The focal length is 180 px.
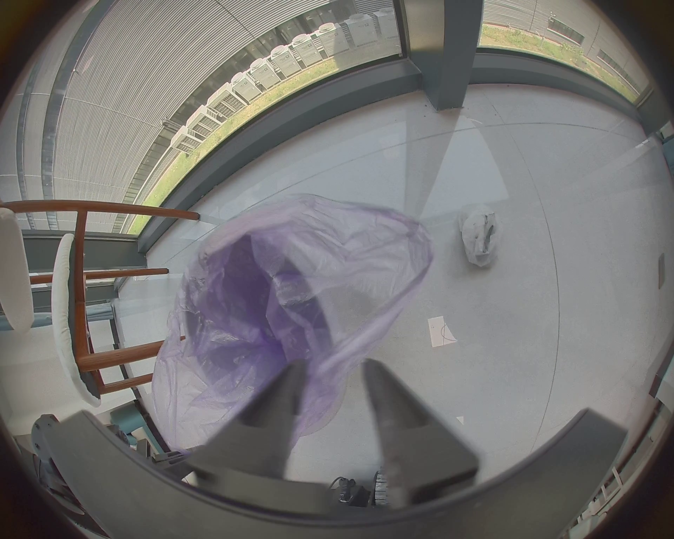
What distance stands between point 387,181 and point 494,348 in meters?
0.394

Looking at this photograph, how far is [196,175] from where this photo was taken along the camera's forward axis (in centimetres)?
46.4

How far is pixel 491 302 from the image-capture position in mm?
271

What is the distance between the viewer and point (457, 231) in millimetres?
291

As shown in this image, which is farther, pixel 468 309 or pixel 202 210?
pixel 202 210

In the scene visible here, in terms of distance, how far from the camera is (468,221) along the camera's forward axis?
0.804 feet

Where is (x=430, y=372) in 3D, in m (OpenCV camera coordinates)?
(0.191, 0.206, 0.311)

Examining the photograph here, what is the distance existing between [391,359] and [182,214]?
0.720 metres

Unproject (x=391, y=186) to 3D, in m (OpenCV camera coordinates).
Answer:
(0.109, -0.161, 0.327)

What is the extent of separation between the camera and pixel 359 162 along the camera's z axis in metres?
0.345

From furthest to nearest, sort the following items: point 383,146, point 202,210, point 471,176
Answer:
1. point 202,210
2. point 383,146
3. point 471,176

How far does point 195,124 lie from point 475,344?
0.825m

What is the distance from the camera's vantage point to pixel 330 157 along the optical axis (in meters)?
0.367

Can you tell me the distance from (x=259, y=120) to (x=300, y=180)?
0.221 metres

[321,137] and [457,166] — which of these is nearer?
[457,166]

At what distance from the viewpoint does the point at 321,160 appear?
37.3cm

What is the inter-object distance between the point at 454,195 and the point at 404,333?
278 millimetres

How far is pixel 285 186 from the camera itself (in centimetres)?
40.6

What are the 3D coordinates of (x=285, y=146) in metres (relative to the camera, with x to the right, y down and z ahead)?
(-0.130, -0.318, 0.404)

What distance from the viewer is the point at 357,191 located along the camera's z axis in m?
0.351

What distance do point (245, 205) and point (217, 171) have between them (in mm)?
149

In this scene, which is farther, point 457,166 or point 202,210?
point 202,210

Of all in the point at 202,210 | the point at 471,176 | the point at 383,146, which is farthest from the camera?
the point at 202,210
